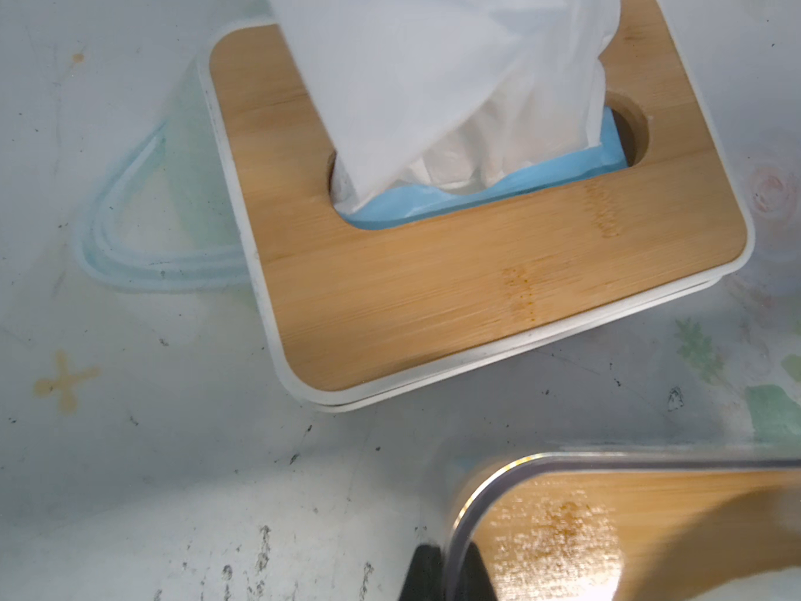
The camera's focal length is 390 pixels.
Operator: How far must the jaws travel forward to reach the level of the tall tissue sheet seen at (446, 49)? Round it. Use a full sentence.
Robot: Depth-wise, along the approach, the tall tissue sheet seen at (446, 49) lies in front of the fingers by 1 cm.
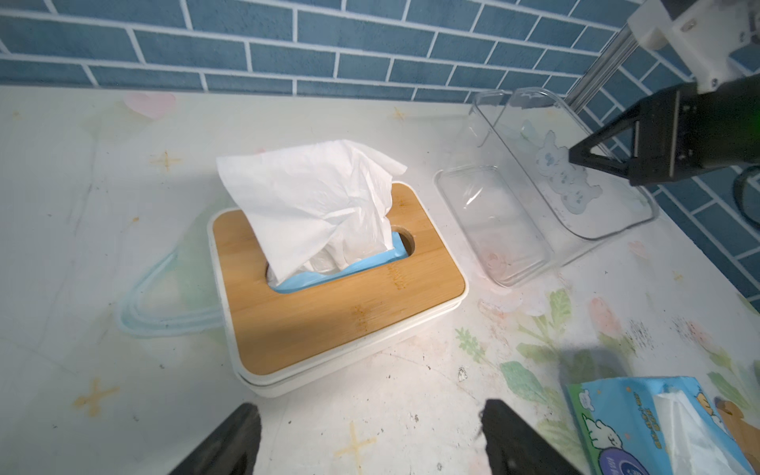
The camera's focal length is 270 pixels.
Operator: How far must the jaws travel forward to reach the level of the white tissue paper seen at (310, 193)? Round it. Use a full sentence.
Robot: Depth-wise, along the approach, the white tissue paper seen at (310, 193) lies in front of the fingers by 7 cm.
